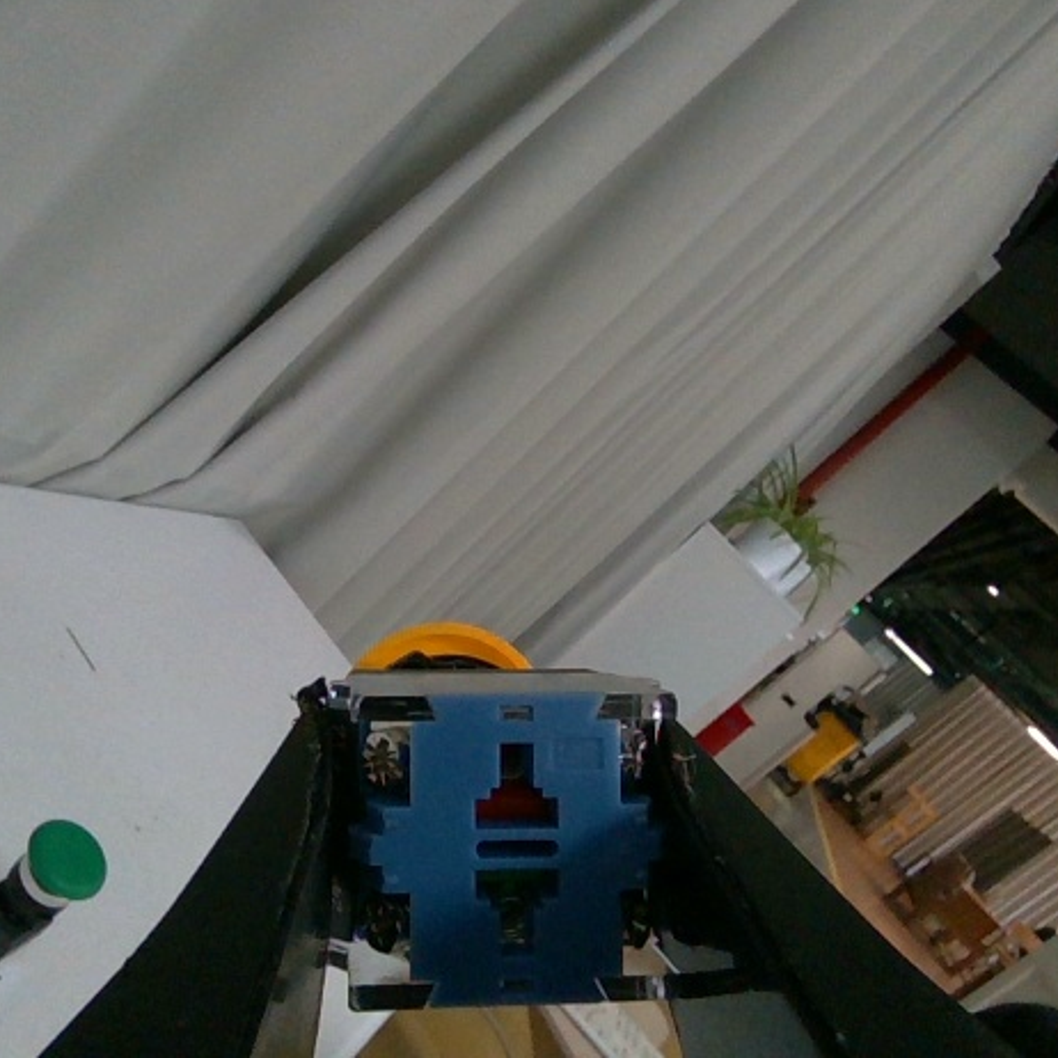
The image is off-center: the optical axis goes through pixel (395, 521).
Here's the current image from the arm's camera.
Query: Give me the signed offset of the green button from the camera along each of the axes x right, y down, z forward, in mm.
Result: (-140, 144, 383)
